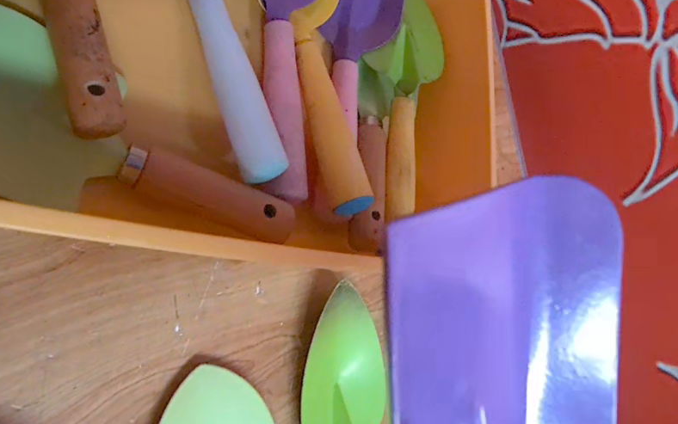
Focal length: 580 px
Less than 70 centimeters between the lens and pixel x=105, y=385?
yes
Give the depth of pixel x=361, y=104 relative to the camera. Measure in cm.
38.5 centimeters
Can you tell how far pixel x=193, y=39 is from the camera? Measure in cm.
31.5 centimeters
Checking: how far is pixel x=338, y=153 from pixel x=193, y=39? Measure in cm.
9.8 centimeters
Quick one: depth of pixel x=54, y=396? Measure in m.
0.267 meters
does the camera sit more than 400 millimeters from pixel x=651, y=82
yes
